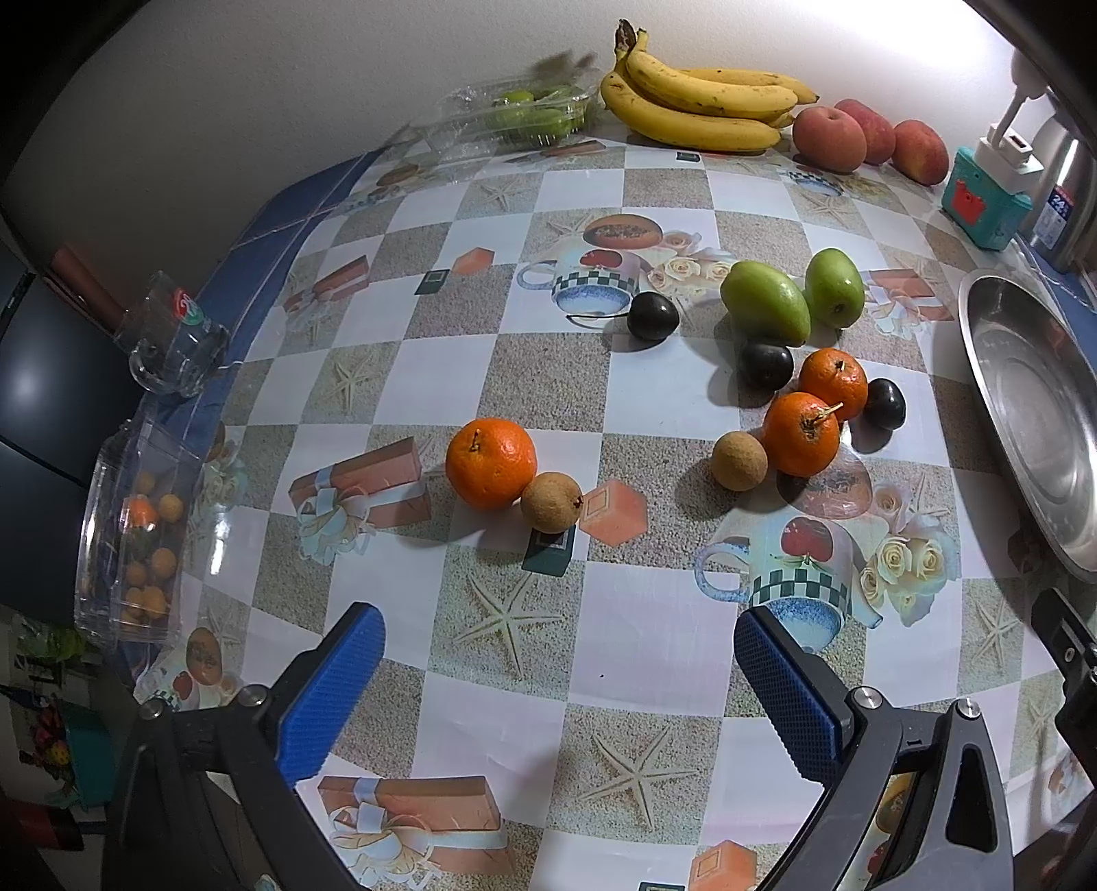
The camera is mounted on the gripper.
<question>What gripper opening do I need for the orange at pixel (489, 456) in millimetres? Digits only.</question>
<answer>39</answer>
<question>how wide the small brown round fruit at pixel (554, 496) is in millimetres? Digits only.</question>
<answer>24</answer>
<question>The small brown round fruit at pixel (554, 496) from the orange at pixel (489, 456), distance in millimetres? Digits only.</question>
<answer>31</answer>
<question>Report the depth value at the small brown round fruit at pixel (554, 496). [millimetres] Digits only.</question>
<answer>166</answer>
